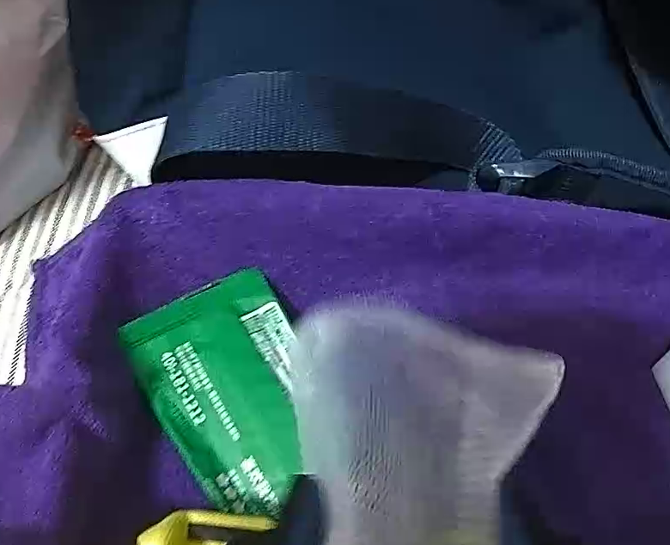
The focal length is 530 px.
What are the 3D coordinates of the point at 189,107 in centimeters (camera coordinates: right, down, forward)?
(-5.0, -5.6, 16.8)

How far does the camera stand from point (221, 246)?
0.18 m

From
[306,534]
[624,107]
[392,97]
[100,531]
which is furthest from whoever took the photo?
[624,107]

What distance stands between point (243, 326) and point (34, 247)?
0.392ft

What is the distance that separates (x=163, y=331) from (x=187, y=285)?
20 mm

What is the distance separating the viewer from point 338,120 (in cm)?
17.2

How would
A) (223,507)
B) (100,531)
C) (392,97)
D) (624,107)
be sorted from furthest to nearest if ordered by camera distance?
(624,107) → (392,97) → (223,507) → (100,531)

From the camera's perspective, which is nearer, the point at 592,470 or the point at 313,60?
the point at 592,470

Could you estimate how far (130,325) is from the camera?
16.4cm

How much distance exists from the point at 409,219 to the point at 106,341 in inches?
4.38

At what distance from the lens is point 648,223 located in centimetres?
19.8

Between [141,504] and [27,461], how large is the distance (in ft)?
0.12

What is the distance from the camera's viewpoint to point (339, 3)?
20.4 cm

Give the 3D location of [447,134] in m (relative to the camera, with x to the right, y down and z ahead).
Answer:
(0.042, -0.054, 0.196)

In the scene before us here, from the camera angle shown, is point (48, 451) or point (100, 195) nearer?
point (48, 451)

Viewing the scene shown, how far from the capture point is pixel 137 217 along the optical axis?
0.18 m

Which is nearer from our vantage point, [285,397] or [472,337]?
[285,397]

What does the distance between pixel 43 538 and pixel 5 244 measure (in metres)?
0.16

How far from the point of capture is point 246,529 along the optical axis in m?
0.12

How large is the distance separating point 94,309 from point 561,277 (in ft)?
0.57

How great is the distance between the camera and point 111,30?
0.19 metres

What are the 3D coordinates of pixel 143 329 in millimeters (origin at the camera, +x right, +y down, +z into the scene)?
(-63, 17, 165)

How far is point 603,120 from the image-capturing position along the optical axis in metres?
0.22
